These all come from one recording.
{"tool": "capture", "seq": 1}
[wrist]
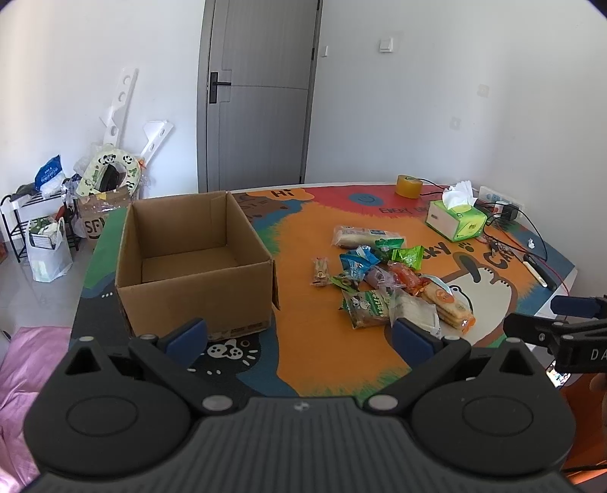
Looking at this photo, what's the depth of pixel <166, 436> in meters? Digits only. 0.044
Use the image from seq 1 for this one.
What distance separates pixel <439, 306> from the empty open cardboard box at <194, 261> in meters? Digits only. 0.366
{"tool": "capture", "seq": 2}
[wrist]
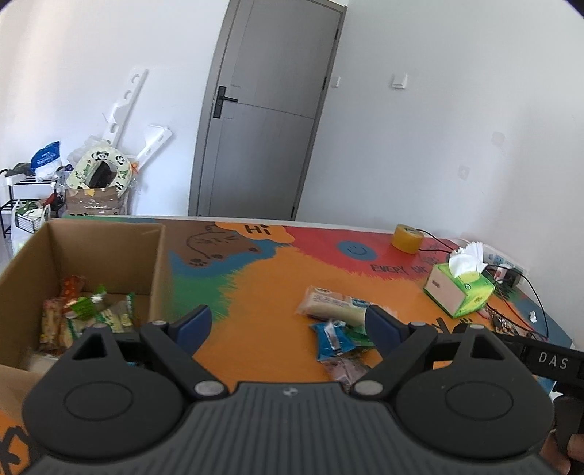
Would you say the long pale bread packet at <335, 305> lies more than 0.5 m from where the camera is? Nope.
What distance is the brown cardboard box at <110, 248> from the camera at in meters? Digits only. 0.259
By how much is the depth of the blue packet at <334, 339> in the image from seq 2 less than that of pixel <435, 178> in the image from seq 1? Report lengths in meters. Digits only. 0.840
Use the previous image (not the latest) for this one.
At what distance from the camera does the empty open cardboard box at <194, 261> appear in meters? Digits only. 0.413
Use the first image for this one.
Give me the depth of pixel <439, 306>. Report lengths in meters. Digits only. 0.355
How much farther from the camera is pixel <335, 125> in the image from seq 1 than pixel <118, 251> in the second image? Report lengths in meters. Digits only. 1.518
